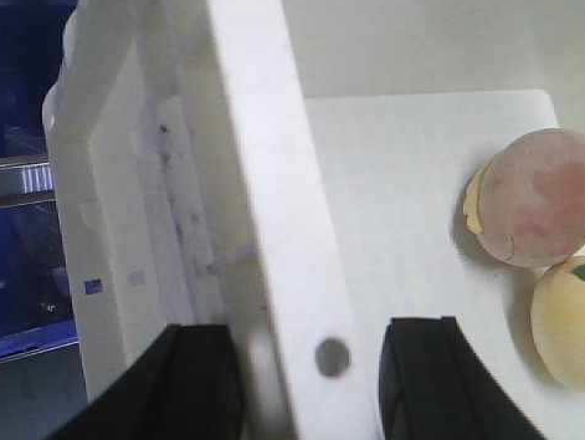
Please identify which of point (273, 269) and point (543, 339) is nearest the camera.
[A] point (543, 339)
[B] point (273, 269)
B
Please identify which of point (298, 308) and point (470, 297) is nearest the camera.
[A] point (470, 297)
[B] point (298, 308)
B
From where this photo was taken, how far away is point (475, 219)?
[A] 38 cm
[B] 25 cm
A
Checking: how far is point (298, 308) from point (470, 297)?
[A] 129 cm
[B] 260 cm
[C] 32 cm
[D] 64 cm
C
